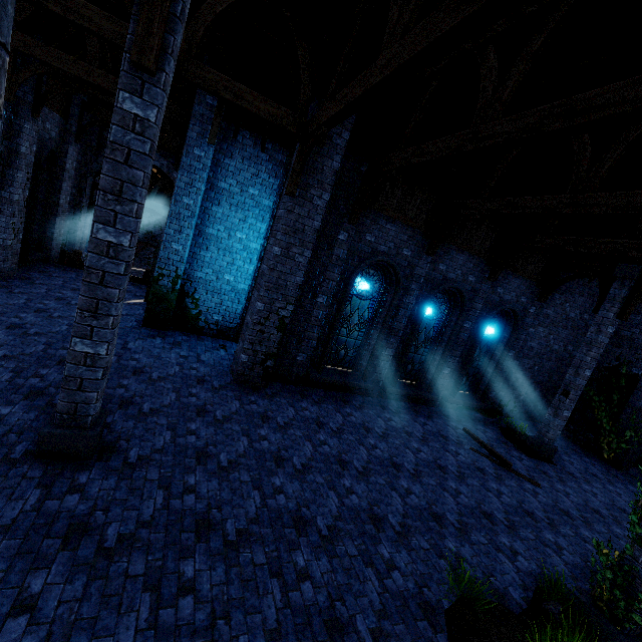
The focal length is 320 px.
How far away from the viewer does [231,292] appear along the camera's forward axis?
11.8 meters

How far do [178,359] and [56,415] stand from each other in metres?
4.67

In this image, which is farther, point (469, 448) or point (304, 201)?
point (469, 448)

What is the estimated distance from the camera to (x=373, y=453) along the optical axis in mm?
7938

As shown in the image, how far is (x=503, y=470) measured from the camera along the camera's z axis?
9398 mm

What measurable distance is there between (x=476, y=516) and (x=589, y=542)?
2974mm

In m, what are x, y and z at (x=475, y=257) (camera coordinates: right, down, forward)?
(5.47, -2.25, 11.34)

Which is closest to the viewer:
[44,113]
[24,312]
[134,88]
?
[134,88]

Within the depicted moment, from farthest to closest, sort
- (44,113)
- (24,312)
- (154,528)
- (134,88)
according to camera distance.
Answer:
(44,113)
(24,312)
(154,528)
(134,88)

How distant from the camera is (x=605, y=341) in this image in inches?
421

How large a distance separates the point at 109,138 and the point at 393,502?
7596mm

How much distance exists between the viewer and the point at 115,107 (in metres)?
3.95

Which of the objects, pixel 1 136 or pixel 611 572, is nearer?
pixel 611 572

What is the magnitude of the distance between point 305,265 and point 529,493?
28.3 feet

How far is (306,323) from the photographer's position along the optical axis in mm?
9844

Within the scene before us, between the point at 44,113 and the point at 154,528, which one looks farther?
the point at 44,113

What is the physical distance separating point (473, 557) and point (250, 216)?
10909mm

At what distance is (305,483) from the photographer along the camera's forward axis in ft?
20.1

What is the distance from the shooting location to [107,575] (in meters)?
3.61

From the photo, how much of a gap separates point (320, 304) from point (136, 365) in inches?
205

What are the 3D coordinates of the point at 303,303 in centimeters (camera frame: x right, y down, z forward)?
(-53, -53, 962)

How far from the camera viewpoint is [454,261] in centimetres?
1108

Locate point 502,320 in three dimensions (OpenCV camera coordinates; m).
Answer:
(7.48, -0.02, 13.26)
